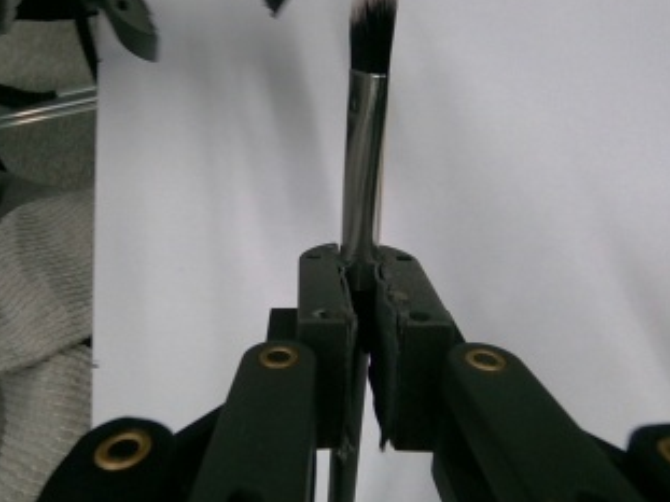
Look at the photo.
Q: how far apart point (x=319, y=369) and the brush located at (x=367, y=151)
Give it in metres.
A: 0.039
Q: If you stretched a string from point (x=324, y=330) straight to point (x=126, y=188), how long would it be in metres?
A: 0.213
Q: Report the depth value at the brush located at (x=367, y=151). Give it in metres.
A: 0.085
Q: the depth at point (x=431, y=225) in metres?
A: 0.232
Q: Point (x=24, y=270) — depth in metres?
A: 0.310
